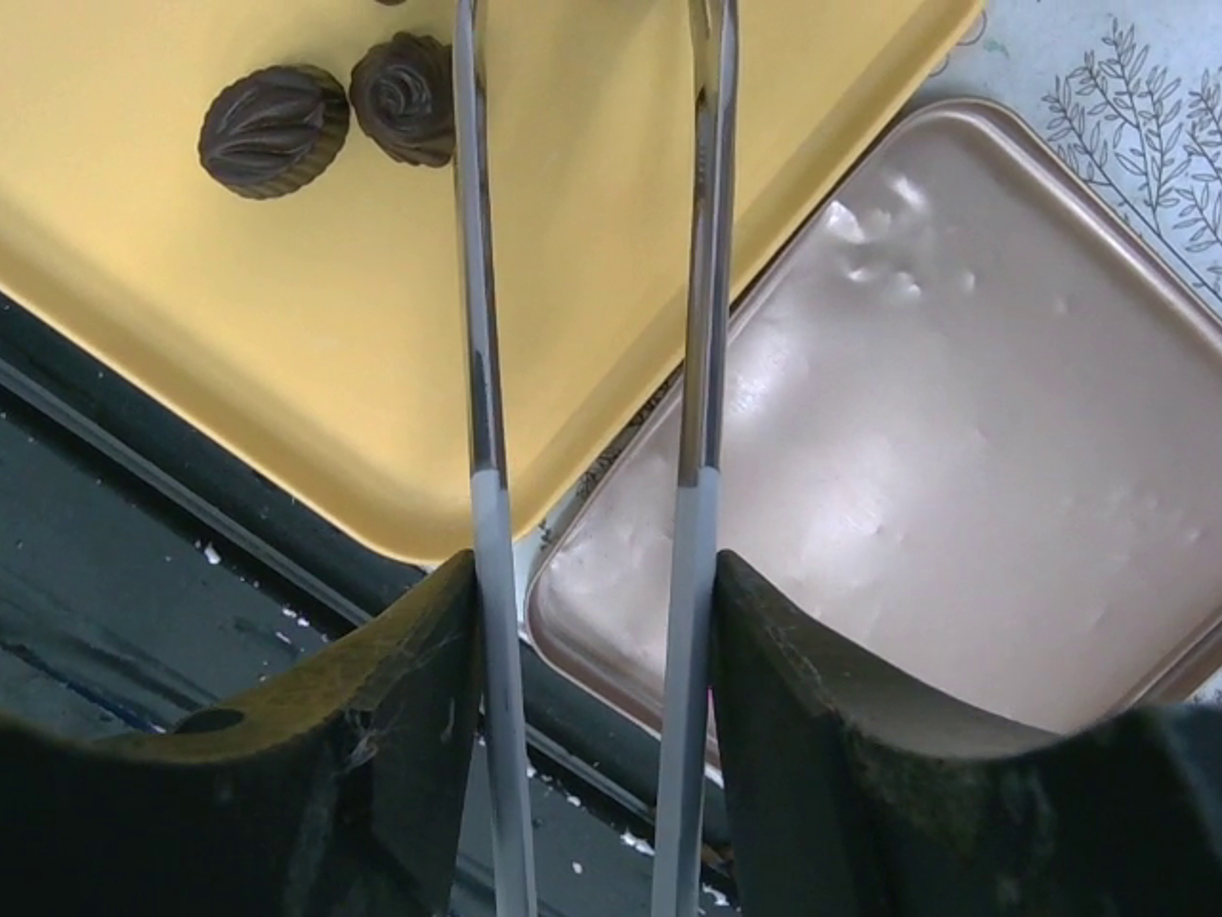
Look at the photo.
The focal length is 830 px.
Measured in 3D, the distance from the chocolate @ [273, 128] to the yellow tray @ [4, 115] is 6.9 cm.
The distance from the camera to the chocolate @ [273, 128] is 18.3 cm.
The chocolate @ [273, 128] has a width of 3.1 cm.
